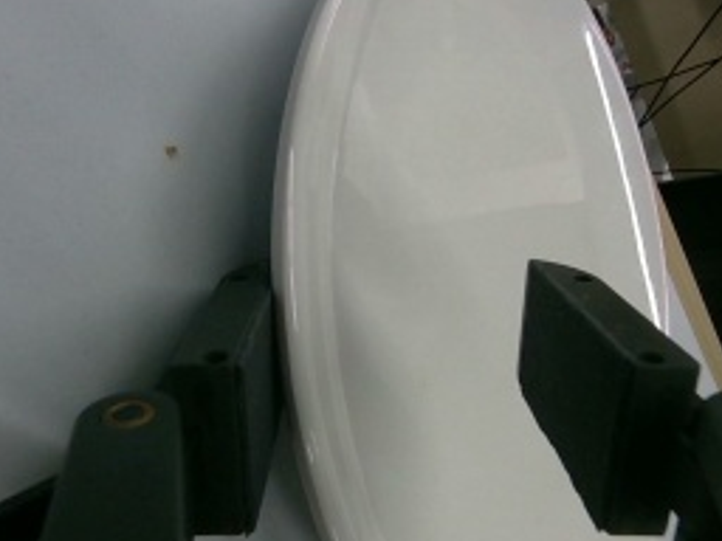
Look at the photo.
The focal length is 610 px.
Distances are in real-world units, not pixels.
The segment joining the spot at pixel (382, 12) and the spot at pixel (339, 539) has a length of 106mm.
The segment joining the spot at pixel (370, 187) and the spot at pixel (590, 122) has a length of 130mm.
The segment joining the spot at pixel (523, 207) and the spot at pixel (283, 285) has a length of 123mm.
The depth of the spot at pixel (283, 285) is 86mm.
